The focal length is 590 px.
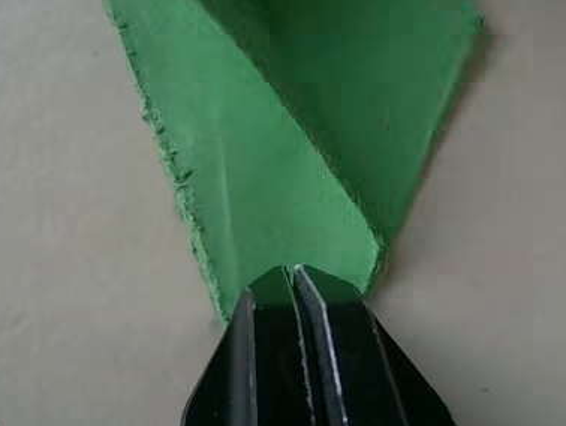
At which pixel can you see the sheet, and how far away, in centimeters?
(298, 87), 12.3 centimeters

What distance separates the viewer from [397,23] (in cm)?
13.0

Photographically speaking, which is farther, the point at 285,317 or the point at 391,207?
the point at 391,207

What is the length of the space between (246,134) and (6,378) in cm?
6.3

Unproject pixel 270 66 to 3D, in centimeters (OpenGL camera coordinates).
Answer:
(-0.3, 3.0, -12.4)

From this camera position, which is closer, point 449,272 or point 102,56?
point 449,272

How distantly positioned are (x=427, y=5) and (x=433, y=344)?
2.97 inches

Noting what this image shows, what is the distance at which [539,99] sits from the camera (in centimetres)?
12.1

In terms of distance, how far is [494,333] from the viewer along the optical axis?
0.327ft

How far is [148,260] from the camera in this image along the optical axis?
0.353ft

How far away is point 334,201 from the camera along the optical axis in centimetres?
11.1

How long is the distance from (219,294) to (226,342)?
1.17 inches

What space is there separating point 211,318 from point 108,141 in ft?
0.145

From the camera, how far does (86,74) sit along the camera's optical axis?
128mm

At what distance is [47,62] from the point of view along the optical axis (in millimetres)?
131

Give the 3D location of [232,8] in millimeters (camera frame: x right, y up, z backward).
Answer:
(-11, 44, -129)

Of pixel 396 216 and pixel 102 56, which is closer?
pixel 396 216

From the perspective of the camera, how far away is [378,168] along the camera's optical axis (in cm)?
11.4
